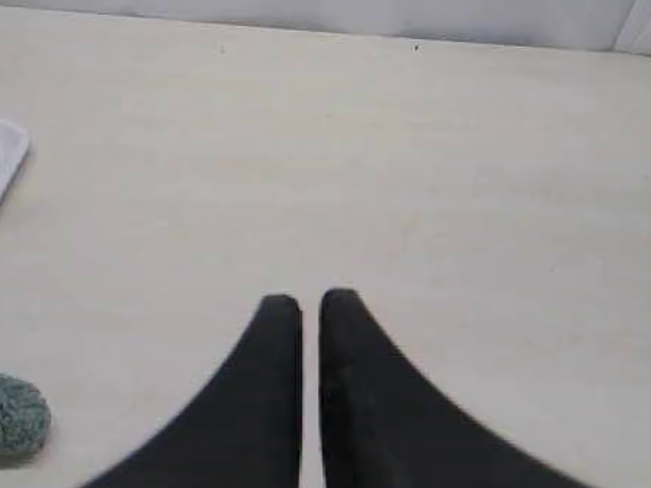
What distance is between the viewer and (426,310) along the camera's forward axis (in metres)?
0.397

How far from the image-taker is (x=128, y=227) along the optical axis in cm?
41.5

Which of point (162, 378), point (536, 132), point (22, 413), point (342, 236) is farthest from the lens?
point (536, 132)

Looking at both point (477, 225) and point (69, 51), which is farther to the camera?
point (69, 51)

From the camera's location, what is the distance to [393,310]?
0.394 metres

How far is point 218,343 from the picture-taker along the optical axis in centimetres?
35.8

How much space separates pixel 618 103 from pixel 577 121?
0.062 metres

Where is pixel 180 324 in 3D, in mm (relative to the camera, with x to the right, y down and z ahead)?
(-73, 41, 363)

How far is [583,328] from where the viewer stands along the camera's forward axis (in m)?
0.403

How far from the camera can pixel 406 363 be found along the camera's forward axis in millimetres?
93

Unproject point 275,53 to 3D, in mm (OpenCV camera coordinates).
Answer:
(-45, -171, 629)

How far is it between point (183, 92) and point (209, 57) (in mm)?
70

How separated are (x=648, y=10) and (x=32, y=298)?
1.990 feet

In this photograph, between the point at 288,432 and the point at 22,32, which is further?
the point at 22,32

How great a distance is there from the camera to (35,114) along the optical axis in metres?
0.497

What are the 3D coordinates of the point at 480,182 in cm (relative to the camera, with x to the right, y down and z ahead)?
(10.7, -4.3, 50.3)

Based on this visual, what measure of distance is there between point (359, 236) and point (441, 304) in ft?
0.222

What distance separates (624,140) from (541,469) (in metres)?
0.563

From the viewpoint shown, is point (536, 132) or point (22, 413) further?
point (536, 132)

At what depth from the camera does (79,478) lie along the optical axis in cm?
29.4

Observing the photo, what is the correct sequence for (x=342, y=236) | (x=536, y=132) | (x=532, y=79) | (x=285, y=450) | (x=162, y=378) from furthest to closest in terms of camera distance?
(x=532, y=79) > (x=536, y=132) > (x=342, y=236) > (x=162, y=378) > (x=285, y=450)

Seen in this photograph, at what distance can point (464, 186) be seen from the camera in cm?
49.7

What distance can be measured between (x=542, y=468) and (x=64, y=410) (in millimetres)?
286
